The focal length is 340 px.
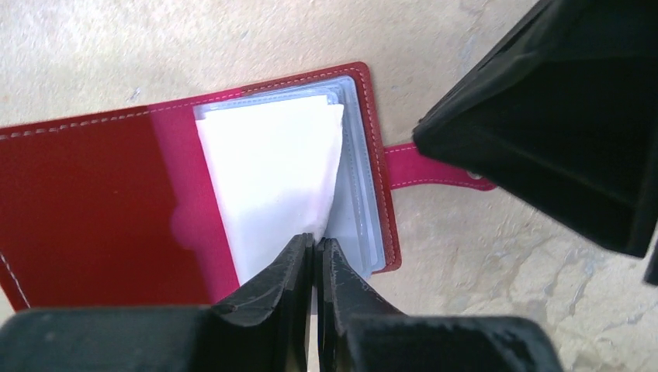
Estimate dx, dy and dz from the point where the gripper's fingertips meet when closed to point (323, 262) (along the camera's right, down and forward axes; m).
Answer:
(0.004, 0.000, -0.038)

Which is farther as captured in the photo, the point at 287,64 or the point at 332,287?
the point at 287,64

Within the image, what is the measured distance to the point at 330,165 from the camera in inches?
6.02

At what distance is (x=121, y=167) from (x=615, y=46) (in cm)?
17.7

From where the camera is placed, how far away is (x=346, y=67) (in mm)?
153

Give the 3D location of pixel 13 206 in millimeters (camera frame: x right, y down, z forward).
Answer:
(-147, 9, 152)

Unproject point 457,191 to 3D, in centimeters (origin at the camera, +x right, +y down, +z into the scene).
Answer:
(6.4, 0.2, 17.2)

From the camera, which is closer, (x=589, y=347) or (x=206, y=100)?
(x=206, y=100)

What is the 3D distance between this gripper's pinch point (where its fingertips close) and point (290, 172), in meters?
0.03

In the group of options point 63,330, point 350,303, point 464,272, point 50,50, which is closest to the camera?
point 63,330

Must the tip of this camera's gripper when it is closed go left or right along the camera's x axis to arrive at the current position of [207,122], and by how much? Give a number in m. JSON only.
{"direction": "left", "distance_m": 0.050}

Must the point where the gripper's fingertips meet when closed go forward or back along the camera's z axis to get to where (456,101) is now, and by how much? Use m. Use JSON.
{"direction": "back", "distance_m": 0.045}

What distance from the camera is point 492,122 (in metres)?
0.10

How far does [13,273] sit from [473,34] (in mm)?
245

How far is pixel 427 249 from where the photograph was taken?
0.584 feet

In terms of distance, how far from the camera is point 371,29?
150 mm

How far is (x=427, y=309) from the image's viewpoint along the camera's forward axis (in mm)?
186

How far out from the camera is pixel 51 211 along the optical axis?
0.507ft

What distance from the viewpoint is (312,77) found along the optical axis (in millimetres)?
152

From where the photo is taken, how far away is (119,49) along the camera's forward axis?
0.471 ft

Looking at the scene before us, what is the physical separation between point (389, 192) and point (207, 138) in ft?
0.30

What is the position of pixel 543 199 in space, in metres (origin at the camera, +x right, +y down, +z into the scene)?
(0.064, 0.004, 0.101)

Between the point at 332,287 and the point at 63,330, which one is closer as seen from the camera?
the point at 63,330

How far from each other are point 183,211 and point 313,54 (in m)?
0.10

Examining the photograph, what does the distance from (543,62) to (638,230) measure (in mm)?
45

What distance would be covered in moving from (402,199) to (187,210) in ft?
0.35

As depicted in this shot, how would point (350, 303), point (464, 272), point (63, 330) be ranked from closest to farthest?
point (63, 330)
point (350, 303)
point (464, 272)
